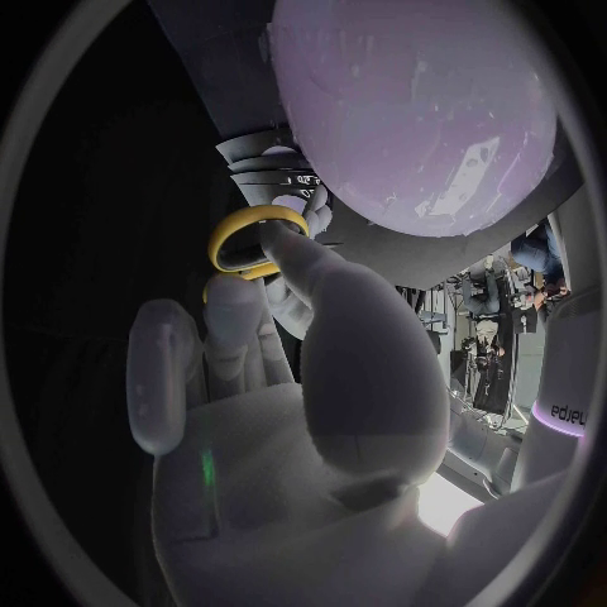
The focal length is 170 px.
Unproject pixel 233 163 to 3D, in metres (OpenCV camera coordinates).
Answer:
(-0.104, -0.177, 0.225)

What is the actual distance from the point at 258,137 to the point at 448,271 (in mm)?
558

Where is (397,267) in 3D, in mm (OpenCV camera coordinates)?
(306, -87, 472)

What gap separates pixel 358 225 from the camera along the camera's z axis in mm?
354

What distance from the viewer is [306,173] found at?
0.24m

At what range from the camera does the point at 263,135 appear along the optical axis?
0.19 meters

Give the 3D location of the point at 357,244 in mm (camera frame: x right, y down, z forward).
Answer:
(153, -122, 421)

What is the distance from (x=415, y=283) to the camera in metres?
0.54

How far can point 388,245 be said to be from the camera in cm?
38.9

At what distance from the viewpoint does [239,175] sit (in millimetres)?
245

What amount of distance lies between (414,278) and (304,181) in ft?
1.55

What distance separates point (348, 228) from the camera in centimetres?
37.2

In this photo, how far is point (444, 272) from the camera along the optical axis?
1.348ft

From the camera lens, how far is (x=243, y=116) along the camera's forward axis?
16.6cm
